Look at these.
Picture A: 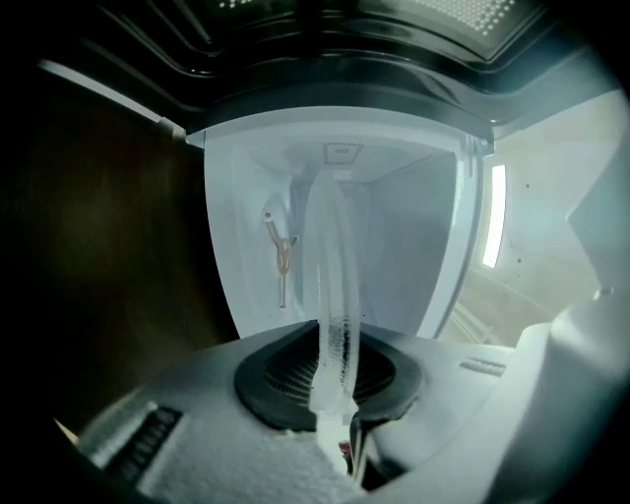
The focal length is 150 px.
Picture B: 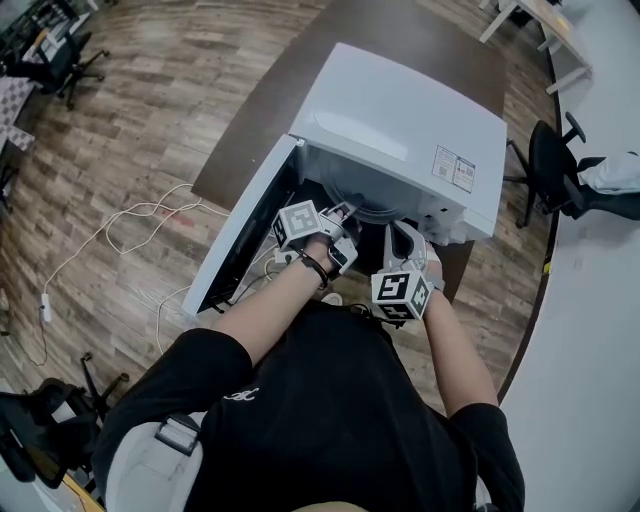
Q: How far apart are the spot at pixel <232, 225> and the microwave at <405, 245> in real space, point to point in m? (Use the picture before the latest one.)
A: 0.19
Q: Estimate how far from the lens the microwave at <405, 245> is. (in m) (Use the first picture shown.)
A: 0.17
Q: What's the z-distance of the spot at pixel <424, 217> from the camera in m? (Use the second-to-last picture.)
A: 0.13
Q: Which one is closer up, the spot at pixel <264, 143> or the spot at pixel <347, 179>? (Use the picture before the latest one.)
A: spot at pixel <264, 143>
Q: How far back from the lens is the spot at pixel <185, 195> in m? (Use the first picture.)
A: 0.11
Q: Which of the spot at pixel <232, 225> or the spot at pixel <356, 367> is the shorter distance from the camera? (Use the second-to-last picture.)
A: spot at pixel <356, 367>
